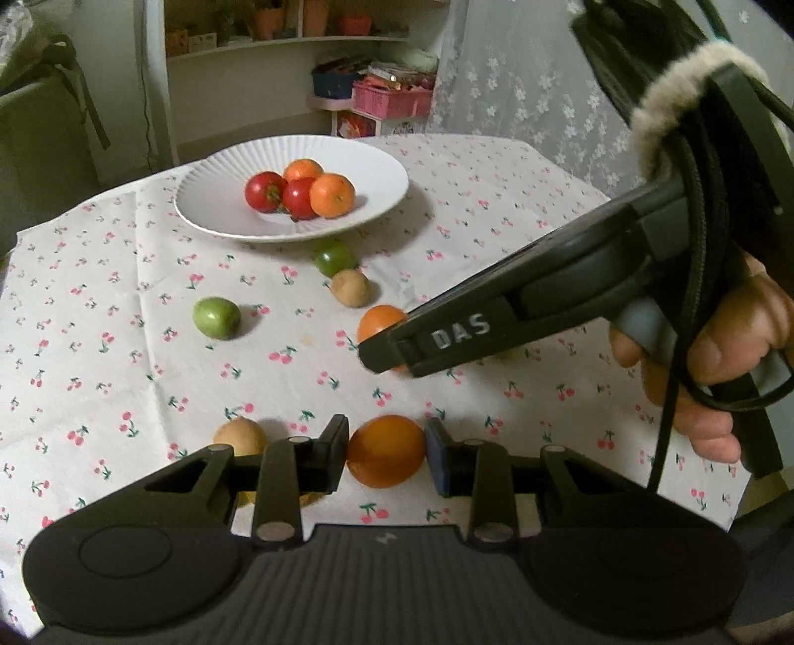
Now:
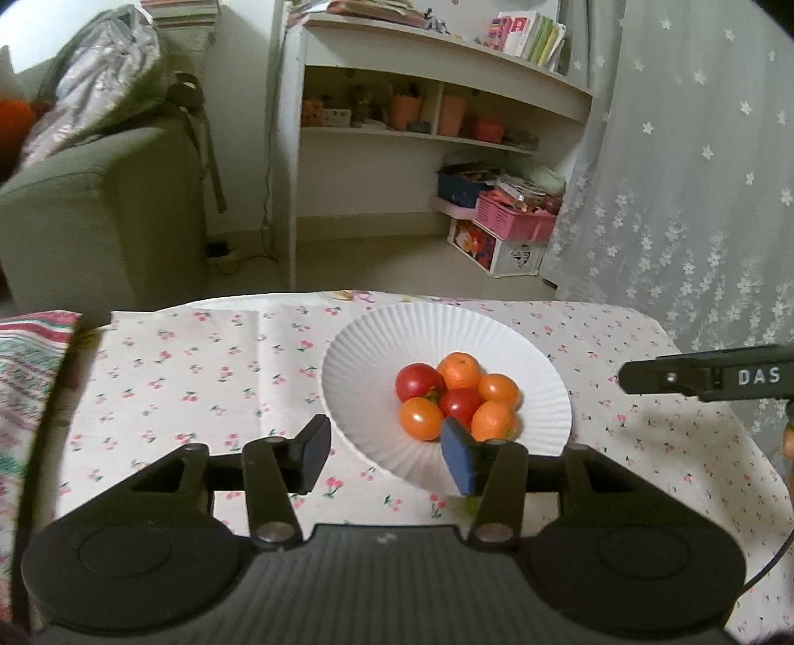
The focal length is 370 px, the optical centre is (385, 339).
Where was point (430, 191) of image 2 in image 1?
[307, 93]
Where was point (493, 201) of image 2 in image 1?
[367, 87]
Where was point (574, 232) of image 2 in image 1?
[451, 101]
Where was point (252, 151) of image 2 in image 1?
[128, 92]
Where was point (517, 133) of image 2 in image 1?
[385, 23]
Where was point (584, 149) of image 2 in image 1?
[451, 24]
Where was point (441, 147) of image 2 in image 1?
[311, 49]
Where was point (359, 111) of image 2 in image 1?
[224, 31]
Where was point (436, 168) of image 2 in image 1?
[310, 70]
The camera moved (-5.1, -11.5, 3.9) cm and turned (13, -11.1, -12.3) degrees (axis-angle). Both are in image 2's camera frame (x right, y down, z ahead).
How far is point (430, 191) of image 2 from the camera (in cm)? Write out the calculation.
Same point in image 1: (307, 93)
Lens distortion: too large to triangulate
Depth ≈ 138.8 cm
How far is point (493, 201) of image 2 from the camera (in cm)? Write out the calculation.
Same point in image 1: (367, 87)
Lens distortion: too large to triangulate
Depth ≈ 115.0 cm
